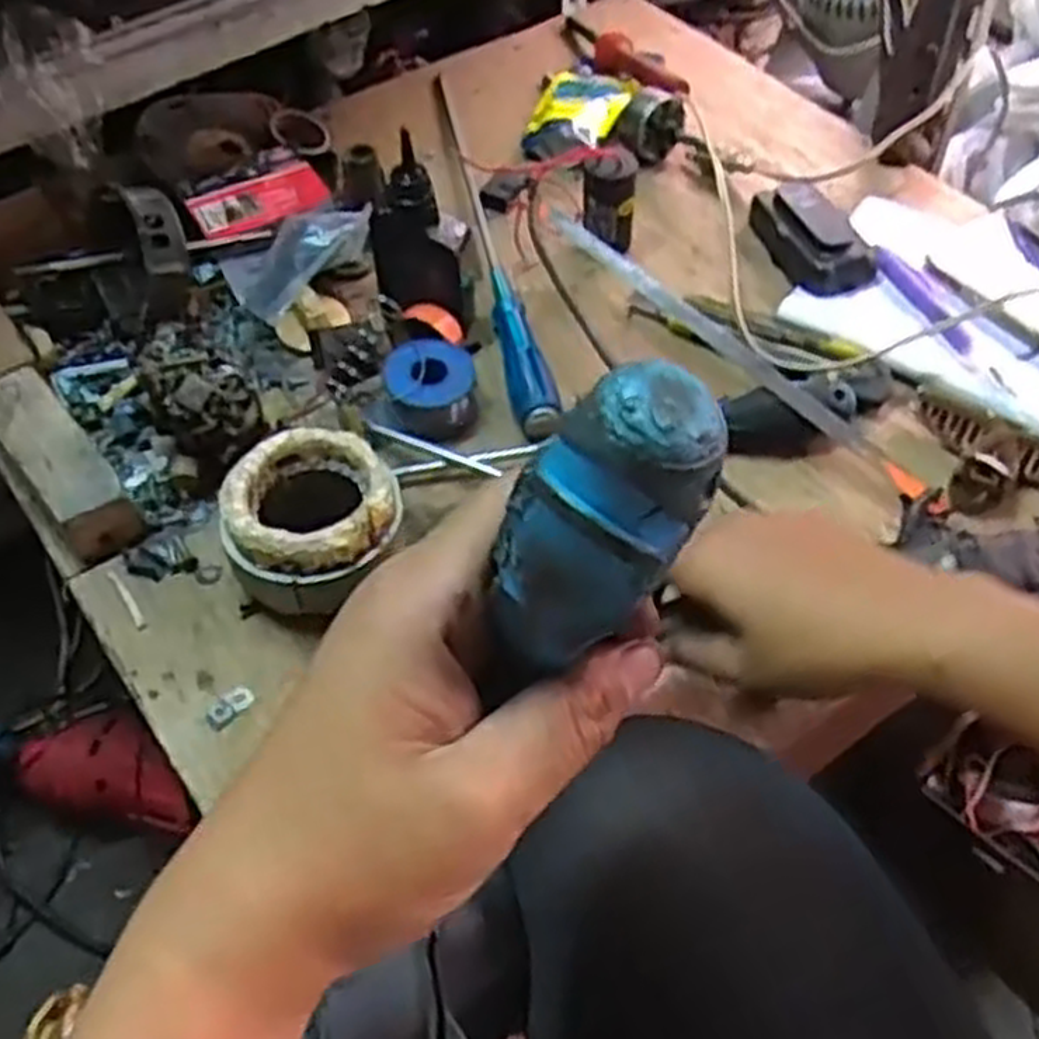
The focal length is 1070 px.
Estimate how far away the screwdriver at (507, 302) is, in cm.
73.1
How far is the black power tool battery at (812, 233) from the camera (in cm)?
70.7
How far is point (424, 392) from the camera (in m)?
0.616
